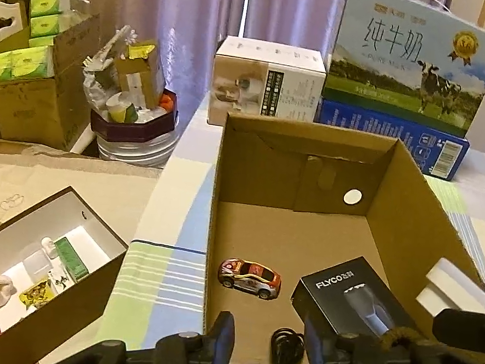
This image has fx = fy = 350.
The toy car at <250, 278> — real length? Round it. Probably 7 centimeters.
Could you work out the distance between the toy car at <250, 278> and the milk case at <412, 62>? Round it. Approximately 41 centimeters.
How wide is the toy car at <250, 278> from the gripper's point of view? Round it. Around 3 centimeters, I'd say.
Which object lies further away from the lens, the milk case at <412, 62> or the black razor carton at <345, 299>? That would be the milk case.
